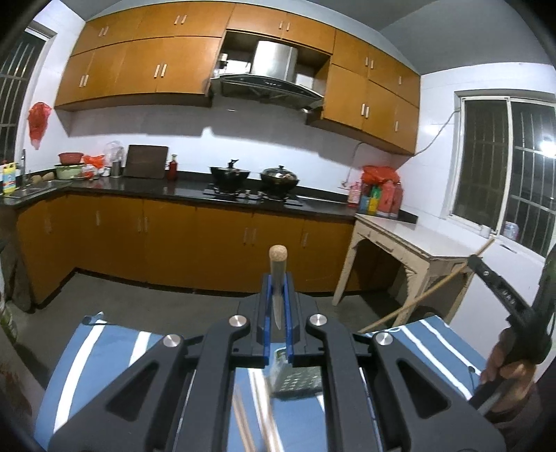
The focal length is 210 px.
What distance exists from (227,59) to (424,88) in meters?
2.072

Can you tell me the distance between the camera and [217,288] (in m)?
1.566

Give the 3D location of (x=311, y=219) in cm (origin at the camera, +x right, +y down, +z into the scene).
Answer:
(24.5, -5.5, 154.4)

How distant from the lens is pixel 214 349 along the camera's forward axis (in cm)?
6.2

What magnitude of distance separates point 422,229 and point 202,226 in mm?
1744

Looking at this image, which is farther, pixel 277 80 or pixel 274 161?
pixel 274 161

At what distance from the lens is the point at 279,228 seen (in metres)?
1.511

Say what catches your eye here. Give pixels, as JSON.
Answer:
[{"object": "striped tablecloth", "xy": [87, 351]}]

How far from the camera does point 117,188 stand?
118.9cm

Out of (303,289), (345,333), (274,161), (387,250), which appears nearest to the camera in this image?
(345,333)

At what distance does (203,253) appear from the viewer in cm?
143.9

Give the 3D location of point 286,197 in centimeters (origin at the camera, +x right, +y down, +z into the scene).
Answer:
(7.9, -24.9, 181.4)

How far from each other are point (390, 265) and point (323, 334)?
2152mm

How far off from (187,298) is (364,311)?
1.491 metres

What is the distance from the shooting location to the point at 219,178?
151.9cm

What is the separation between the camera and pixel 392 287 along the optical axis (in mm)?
2012

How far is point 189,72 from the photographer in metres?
1.174

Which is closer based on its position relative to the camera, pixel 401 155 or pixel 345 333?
pixel 345 333
